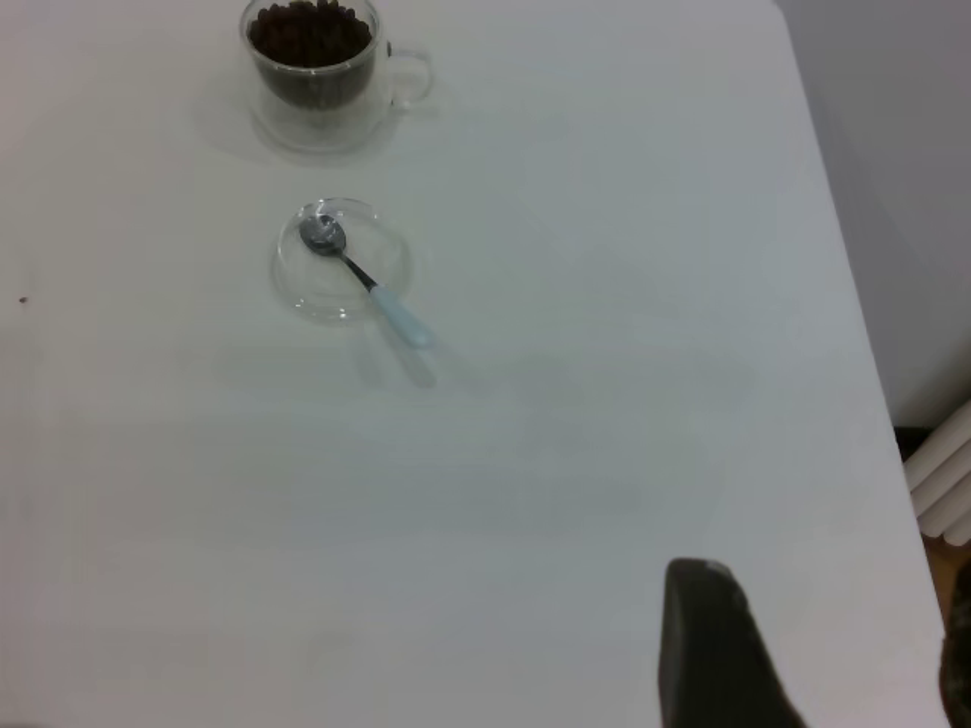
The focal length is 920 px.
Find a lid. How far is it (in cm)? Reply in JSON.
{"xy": [314, 284], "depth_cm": 56.1}
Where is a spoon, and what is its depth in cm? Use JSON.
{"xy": [322, 234], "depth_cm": 57.6}
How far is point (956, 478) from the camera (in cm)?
137.0
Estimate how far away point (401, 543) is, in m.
0.480
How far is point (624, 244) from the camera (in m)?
0.591
